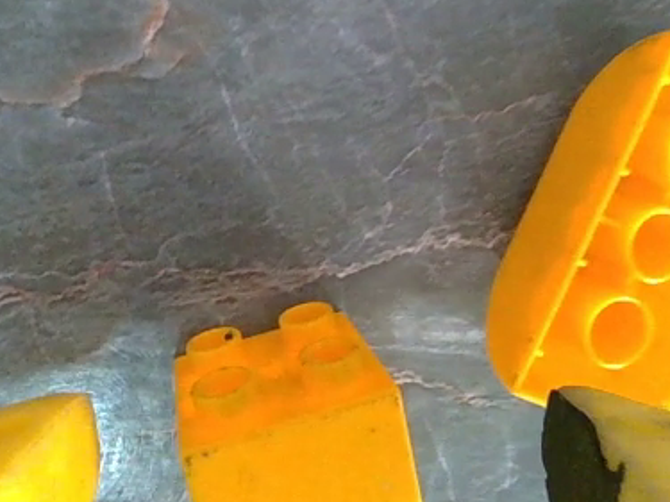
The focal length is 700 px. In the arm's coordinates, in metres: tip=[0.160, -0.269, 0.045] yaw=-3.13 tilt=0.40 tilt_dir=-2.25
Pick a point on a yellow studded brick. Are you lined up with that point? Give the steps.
Yellow studded brick: pixel (297, 451)
Where the gripper would land: (308, 415)
Error right in the image ~ -0.002 m
Error up in the image ~ -0.005 m
Image right, in the arm's axes = (cos(yaw), sin(yaw)) = (cos(-3.13), sin(-3.13)) = (-1.000, -0.012)
Image up, in the arm's axes = (-sin(yaw), cos(yaw)) = (0.012, -1.000)
Move = error right * image right + error up * image up = -0.002 * (-1.000, -0.012) + (-0.005) * (0.012, -1.000) = (0.002, 0.005) m
New position = tip + move = (0.160, -0.269) + (0.002, 0.005) = (0.162, -0.264) m
Distance to move = sqrt(0.002**2 + 0.005**2) = 0.005 m
Lined up (within 0.02 m)? 0.005 < 0.02, so yes
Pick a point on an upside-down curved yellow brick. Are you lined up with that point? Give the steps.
Upside-down curved yellow brick: pixel (645, 227)
Where the gripper would land: (308, 415)
Error right in the image ~ 0.061 m
Error up in the image ~ 0.019 m
Image right, in the arm's axes = (cos(yaw), sin(yaw)) = (cos(-3.13), sin(-3.13)) = (-1.000, -0.012)
Image up, in the arm's axes = (-sin(yaw), cos(yaw)) = (0.012, -1.000)
Move = error right * image right + error up * image up = 0.061 * (-1.000, -0.012) + 0.019 * (0.012, -1.000) = (-0.061, -0.020) m
New position = tip + move = (0.160, -0.269) + (-0.061, -0.020) = (0.099, -0.289) m
Distance to move = sqrt((-0.061)**2 + (-0.020)**2) = 0.064 m
Lined up (within 0.02 m)? 0.064 >= 0.02, so no
